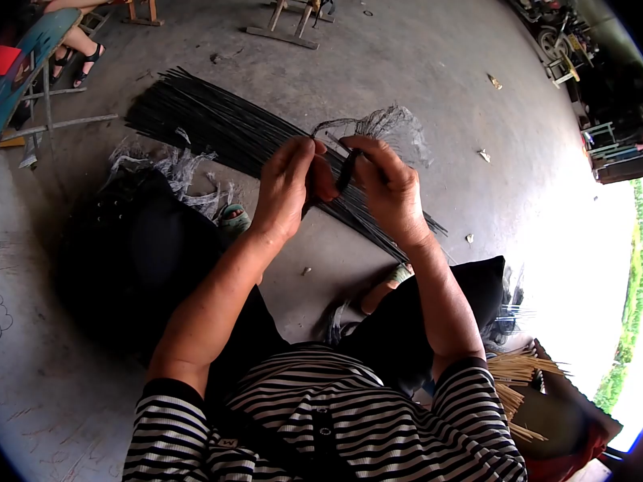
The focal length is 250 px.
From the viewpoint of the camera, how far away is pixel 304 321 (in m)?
0.723

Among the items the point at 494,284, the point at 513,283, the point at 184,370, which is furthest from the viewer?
the point at 513,283

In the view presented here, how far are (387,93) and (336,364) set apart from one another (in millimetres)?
925

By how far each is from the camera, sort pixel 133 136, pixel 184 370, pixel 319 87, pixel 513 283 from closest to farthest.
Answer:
pixel 184 370 → pixel 133 136 → pixel 319 87 → pixel 513 283

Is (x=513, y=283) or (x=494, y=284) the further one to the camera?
(x=513, y=283)

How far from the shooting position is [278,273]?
0.703 meters

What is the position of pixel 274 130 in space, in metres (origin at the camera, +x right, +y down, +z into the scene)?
(-0.145, -0.343, 0.708)

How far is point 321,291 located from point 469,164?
2.648 feet

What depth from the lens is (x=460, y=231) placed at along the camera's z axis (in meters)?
0.859

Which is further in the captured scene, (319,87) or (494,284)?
(319,87)

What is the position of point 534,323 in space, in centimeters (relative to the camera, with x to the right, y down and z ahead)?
(130.7, 50.0, 102.3)

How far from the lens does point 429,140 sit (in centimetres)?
83.7

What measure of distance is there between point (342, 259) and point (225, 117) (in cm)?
58.0

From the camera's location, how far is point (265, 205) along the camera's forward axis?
0.837 ft

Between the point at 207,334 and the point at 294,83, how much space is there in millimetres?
817

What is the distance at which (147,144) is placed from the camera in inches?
24.01

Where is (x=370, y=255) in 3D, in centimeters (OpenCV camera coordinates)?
(15.6, 4.5, 78.7)

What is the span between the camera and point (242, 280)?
0.870 feet

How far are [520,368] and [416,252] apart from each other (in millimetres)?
726

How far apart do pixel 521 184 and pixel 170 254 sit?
1.533m

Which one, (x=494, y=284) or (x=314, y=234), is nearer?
(x=494, y=284)

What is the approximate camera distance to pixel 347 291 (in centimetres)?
74.7

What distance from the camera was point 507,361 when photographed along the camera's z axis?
574 millimetres
